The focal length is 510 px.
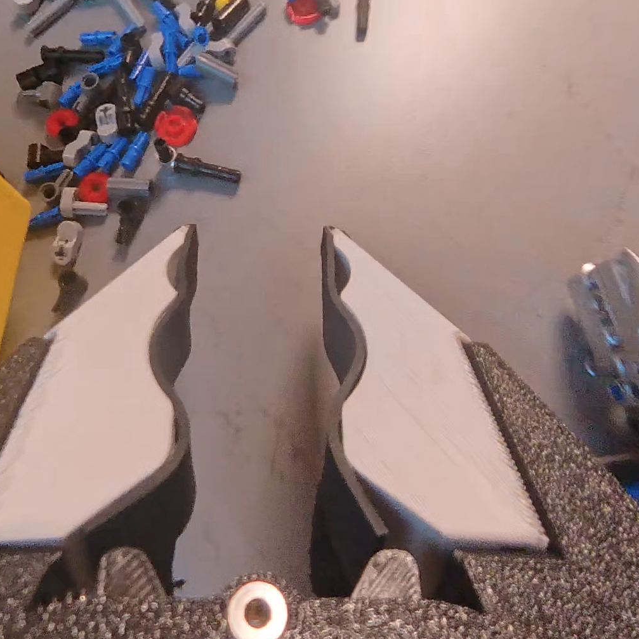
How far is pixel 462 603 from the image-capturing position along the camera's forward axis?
6.6cm

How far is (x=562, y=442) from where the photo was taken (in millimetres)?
81

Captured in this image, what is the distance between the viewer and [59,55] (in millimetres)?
187

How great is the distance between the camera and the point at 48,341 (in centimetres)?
8.9

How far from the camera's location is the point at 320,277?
0.174m

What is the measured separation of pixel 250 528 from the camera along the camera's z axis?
15.7cm

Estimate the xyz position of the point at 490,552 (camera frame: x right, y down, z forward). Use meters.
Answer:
(0.020, 0.028, 0.067)

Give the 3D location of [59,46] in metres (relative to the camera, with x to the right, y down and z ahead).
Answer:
(-0.105, -0.109, 0.187)

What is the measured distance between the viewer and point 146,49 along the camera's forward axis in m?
0.193

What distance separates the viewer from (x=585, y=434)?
0.164 m

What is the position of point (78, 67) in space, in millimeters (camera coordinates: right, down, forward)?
(-99, -103, 192)

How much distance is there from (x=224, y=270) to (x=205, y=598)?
0.101 m

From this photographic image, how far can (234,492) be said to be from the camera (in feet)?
0.523
